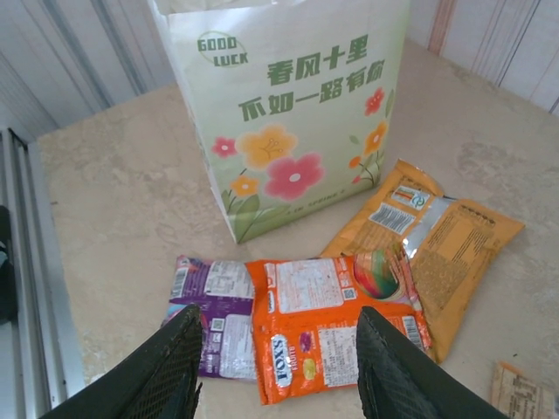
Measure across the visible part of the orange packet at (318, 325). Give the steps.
Physical size ≈ 16.2 cm
Opposite edges: (253, 333), (421, 313)
Size in pixels = √((421 - 253)² + (333 - 313)²) = 169 px
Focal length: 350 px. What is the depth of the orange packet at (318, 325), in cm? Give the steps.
Depth = focal length · physical size / size in pixels = 350 · 16.2 / 169 = 33.6 cm
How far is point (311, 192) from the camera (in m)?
0.387
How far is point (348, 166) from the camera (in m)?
0.377
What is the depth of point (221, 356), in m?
0.322
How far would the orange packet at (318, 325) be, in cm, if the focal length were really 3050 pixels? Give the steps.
Depth = focal length · physical size / size in pixels = 3050 · 16.2 / 169 = 292.4 cm
